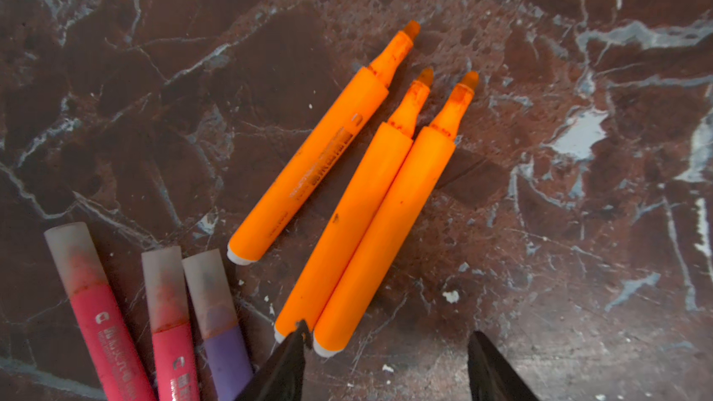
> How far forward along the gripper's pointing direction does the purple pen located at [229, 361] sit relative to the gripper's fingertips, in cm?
2.2 cm
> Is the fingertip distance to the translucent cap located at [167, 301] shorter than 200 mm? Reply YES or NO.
YES
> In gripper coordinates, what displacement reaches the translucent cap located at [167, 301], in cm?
Left by 10.7 cm, then down by 2.2 cm, then forward by 4.1 cm
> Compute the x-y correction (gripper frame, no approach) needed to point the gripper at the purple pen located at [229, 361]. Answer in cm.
Left by 7.1 cm, then down by 3.7 cm
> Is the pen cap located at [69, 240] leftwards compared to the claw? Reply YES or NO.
YES
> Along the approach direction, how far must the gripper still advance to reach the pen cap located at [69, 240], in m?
0.064 m
